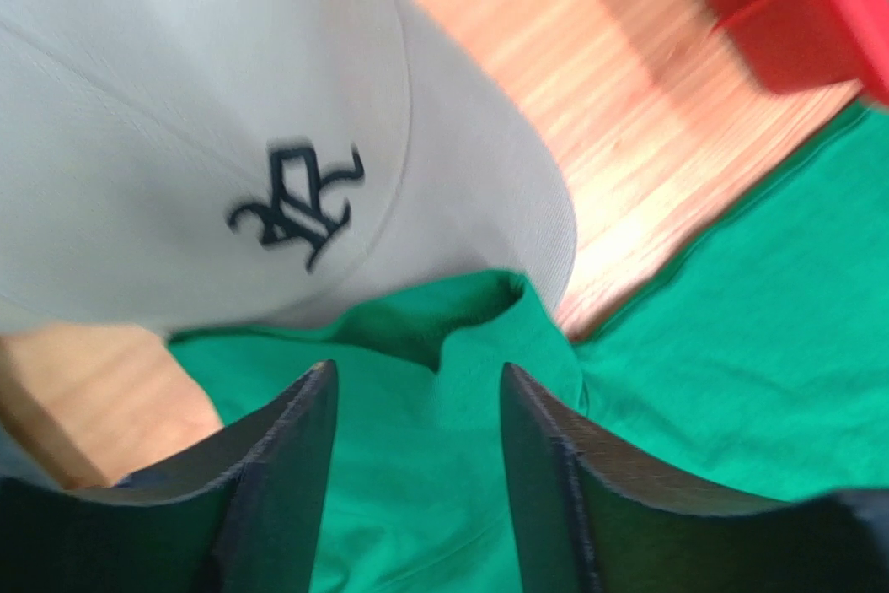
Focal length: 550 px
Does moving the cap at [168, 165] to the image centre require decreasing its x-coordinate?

No

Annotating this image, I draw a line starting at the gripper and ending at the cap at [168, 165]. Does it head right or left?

Left

